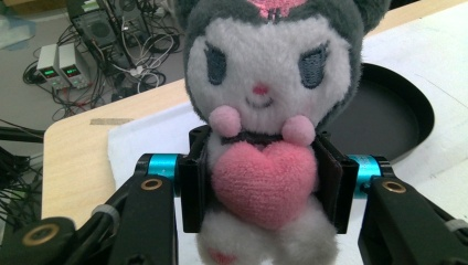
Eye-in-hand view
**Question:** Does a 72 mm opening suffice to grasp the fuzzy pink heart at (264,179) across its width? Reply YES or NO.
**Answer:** YES.

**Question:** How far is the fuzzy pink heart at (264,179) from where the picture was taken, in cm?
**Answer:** 6.6 cm.

